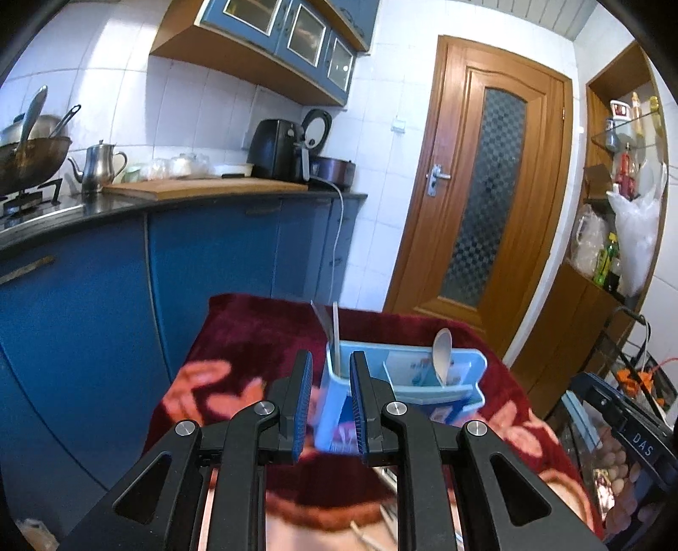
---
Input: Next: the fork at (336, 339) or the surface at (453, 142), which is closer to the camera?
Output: The fork at (336, 339)
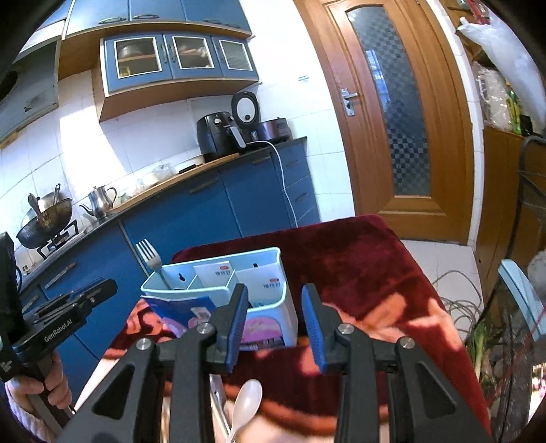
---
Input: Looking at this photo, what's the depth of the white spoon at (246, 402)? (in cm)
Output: Around 16.7 cm
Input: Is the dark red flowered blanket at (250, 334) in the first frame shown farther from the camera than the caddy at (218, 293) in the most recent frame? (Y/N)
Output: Y
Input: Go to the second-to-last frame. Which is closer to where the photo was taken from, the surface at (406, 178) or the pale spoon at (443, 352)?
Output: The pale spoon at (443, 352)
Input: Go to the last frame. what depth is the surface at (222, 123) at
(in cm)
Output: Around 103.2 cm
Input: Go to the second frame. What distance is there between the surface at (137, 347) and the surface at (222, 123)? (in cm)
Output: Around 120.8 cm
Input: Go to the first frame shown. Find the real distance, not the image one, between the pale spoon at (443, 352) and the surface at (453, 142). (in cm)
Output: Around 131.8 cm
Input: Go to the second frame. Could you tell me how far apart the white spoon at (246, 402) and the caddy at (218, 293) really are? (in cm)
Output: Around 12.5 cm
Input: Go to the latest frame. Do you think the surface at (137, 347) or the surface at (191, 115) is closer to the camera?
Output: The surface at (137, 347)
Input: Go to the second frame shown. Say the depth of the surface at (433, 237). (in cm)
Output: Around 110.1 cm
